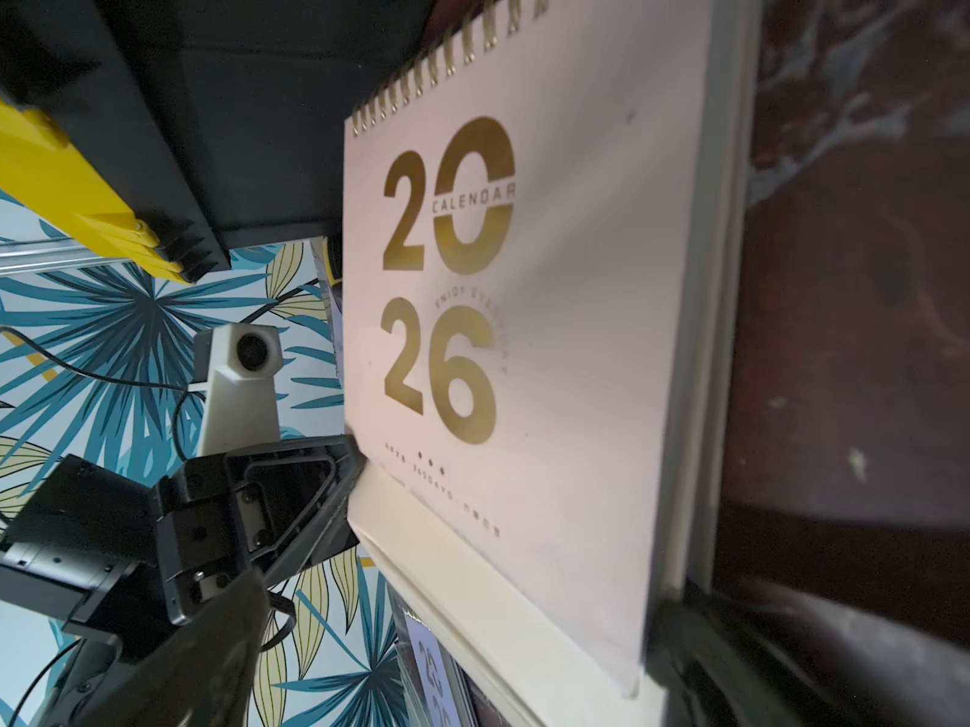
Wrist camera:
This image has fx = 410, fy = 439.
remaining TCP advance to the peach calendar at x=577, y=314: 1.0 inches
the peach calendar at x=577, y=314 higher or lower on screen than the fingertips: higher
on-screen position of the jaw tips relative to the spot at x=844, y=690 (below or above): above
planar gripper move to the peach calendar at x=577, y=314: right: 1.0 inches, up: 2.2 inches
